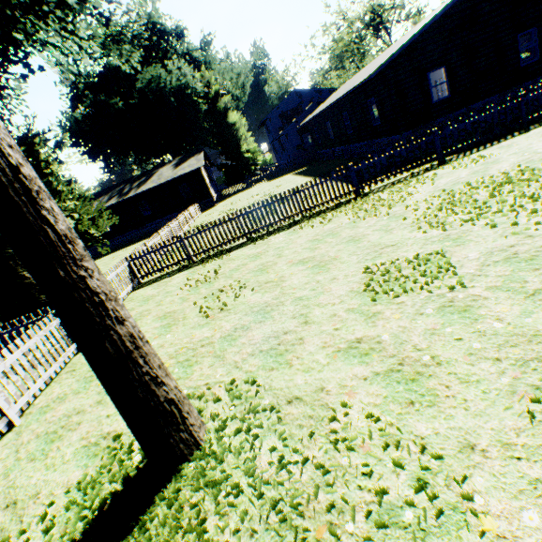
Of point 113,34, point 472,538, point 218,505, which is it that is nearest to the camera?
point 472,538

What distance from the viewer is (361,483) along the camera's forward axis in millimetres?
2706

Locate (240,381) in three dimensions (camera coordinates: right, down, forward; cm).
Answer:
(-46, 164, 453)

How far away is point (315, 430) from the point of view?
333 cm

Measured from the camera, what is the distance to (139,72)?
40.2m

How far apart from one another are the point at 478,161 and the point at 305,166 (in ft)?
92.2

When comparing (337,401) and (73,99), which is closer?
(337,401)

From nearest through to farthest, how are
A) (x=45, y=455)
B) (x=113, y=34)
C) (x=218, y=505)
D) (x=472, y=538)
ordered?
(x=472, y=538), (x=218, y=505), (x=45, y=455), (x=113, y=34)

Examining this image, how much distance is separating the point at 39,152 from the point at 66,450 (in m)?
12.8

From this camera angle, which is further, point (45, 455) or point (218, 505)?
point (45, 455)

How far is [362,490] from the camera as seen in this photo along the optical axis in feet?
8.70

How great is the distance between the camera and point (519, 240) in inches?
202

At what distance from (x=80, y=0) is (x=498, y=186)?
30.3 meters

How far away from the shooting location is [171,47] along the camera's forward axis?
43.4 meters

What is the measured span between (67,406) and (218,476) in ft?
14.0

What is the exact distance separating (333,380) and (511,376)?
1811 mm

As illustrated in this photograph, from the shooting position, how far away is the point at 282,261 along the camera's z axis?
8602mm

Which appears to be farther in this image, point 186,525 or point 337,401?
point 337,401

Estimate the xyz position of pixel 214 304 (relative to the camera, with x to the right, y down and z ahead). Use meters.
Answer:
(-1.45, 0.83, 7.62)

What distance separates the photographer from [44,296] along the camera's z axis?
47.8 ft

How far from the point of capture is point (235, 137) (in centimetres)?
3921

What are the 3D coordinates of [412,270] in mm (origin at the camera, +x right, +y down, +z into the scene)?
(2559, -18, 5543)

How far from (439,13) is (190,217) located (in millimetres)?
21007
